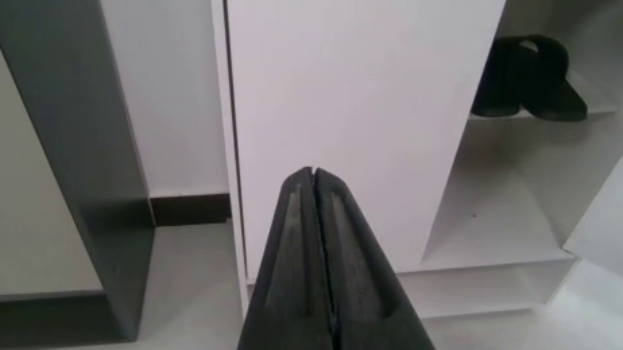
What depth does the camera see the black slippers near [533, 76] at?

0.624 m

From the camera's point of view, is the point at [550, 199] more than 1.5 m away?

no

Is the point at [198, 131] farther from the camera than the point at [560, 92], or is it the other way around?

the point at [198, 131]

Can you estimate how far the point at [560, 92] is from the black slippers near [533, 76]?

0.043 m

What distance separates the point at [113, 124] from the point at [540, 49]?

0.630 m

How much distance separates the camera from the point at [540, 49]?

0.650 m

